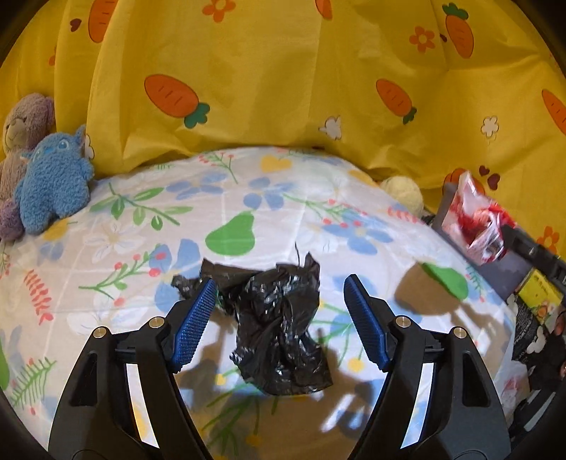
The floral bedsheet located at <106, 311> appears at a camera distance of 146 millimeters.
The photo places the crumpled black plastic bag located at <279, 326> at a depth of 111 millimeters.
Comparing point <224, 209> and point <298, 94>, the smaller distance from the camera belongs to point <224, 209>.
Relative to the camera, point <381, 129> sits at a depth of 517 millimeters.
